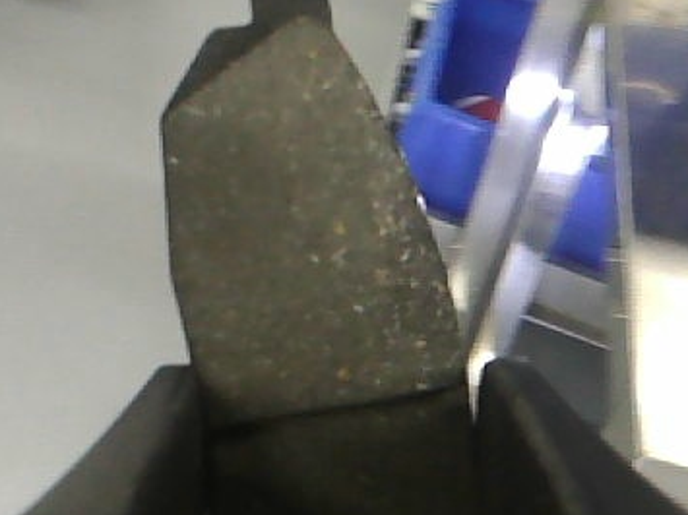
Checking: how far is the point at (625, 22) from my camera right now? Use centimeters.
74.7 centimeters
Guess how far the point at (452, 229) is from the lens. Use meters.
1.196 meters
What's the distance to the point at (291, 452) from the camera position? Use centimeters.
11.1 centimeters
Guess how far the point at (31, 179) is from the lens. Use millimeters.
1676 millimeters
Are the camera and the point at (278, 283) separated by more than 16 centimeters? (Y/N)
N
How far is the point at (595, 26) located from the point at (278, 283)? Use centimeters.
83.1 centimeters
